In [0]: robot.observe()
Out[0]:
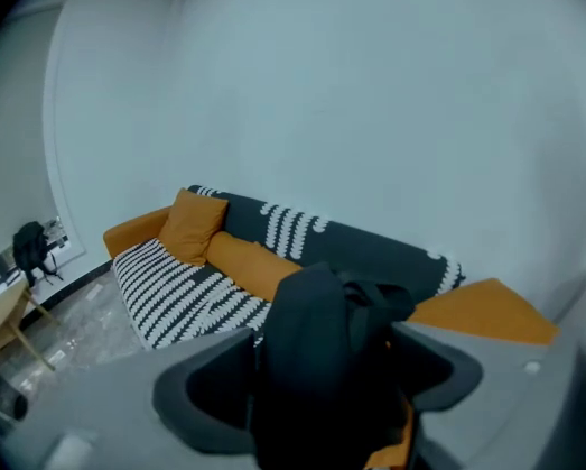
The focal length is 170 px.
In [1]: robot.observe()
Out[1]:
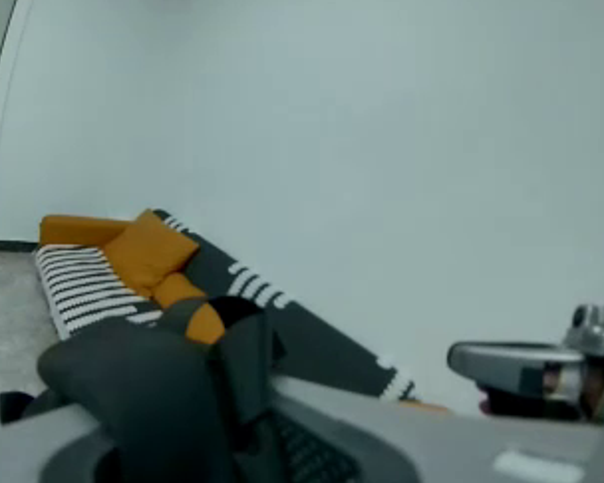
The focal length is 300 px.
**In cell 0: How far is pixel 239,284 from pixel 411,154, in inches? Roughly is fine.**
30 inches

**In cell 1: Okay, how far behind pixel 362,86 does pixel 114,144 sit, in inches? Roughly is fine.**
31 inches

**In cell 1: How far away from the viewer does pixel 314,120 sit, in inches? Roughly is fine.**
43 inches

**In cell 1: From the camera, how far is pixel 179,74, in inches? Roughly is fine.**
63 inches

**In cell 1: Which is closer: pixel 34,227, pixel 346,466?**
Pixel 346,466

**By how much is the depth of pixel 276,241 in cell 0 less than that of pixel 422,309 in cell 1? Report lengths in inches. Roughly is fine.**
7 inches

